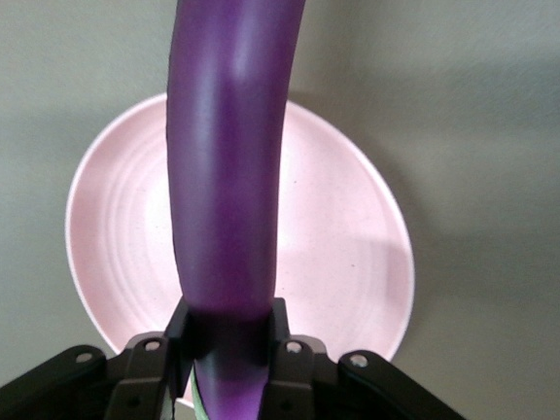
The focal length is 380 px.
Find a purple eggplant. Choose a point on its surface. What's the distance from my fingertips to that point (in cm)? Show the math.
Where the fingertips would meet: at (232, 333), depth ≈ 16.4 cm
Purple eggplant: at (240, 6), depth ≈ 9.6 cm
Ahead = object depth - fingertip depth = 9.6 - 16.4 = -6.8 cm
Right of the fingertips ≈ 0.6 cm
Down from the fingertips ≈ -10.9 cm
Straight-line distance = √(ahead² + right² + down²) = √((-6.8)² + 0.6² + (-10.9)²) = 12.9 cm
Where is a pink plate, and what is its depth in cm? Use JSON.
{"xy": [344, 268], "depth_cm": 20.7}
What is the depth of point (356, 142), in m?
0.196
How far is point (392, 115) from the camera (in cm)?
18.8
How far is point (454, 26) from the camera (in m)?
0.171
